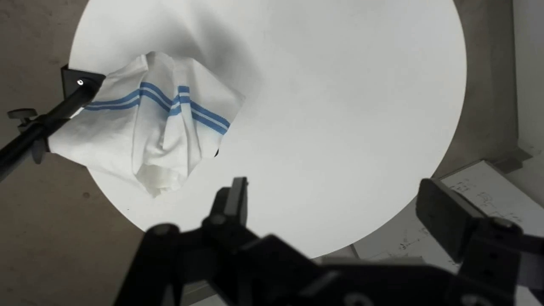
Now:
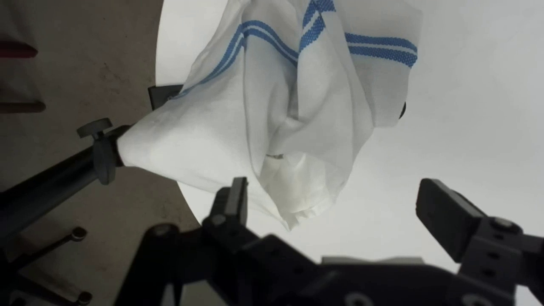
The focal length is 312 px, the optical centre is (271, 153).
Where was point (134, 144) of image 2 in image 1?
[61, 143]
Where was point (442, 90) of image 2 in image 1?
[276, 119]
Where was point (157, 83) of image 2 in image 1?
[69, 66]
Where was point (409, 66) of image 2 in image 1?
[222, 134]
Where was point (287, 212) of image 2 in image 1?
[154, 187]
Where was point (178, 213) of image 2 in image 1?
hidden
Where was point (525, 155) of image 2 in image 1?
[317, 166]
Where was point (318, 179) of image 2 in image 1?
[174, 174]
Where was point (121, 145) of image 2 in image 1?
[51, 141]
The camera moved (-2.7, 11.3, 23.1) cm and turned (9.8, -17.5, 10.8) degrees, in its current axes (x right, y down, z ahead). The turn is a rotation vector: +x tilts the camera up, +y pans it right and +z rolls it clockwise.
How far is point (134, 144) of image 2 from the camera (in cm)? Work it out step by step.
Match in image 1: (61, 143)
Lens distortion: small
With the camera's turn undone = (61, 143) rotated by (-9.8, 17.5, -10.8) degrees = (183, 221)
Shift in y = 221 - 144 = 77 px
Pixels from centre = 221 - 153 = 68 px
Depth = (focal length × move down - pixels from centre × move ahead) / shift = (312 × 11.3 - 68 × 23.1) / 77 = (3525.6 - 1570.8) / 77 = 1954.8 / 77 = 25.4 cm
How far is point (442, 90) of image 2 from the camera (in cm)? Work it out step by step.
Match in image 1: (276, 119)
Lens distortion: small
With the camera's turn undone = (276, 119) rotated by (-9.8, 17.5, -10.8) degrees = (373, 163)
Shift in y = 163 - 90 = 73 px
Pixels from centre = 163 - 153 = 10 px
Depth = (focal length × move down - pixels from centre × move ahead) / shift = (312 × 11.3 - 10 × 23.1) / 73 = (3525.6 - 231) / 73 = 3294.6 / 73 = 45.1 cm
